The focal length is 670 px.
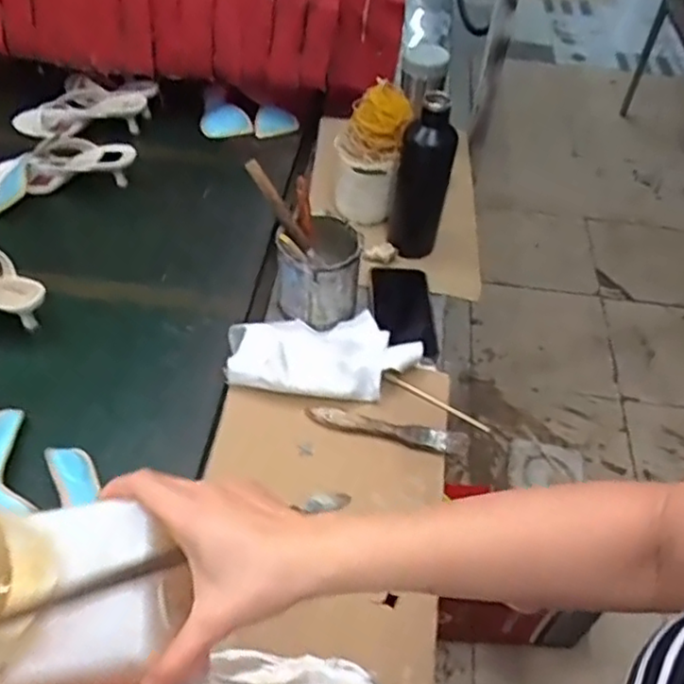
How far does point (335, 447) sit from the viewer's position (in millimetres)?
732

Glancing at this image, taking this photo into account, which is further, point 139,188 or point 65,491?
point 139,188

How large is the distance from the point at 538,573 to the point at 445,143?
0.567 m

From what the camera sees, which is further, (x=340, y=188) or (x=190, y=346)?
(x=340, y=188)

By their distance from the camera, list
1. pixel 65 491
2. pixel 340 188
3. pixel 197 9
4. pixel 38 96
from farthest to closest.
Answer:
pixel 38 96
pixel 197 9
pixel 340 188
pixel 65 491

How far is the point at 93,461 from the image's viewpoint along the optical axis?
2.376 feet

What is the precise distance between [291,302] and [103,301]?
0.268m

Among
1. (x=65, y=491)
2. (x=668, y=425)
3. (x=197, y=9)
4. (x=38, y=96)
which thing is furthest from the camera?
(x=668, y=425)

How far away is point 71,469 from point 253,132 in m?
0.689

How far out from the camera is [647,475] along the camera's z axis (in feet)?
5.379

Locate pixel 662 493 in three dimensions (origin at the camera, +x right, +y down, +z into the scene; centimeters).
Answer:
(18.5, 8.8, 38.5)

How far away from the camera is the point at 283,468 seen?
0.731 metres

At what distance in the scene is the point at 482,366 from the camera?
1.793 meters

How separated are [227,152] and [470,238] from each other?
48.2 centimetres

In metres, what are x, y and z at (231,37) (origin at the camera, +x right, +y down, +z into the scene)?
(-0.174, -0.483, 1.057)

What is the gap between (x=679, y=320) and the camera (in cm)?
193.1

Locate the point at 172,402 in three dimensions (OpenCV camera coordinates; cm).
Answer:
(-20.1, 7.2, 79.1)

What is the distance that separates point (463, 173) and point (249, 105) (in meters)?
0.416

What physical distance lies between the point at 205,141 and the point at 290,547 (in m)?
0.937

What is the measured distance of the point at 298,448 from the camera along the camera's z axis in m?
0.731

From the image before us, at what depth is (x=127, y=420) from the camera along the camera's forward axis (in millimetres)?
771

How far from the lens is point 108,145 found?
3.411 feet

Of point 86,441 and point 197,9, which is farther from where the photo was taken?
point 197,9
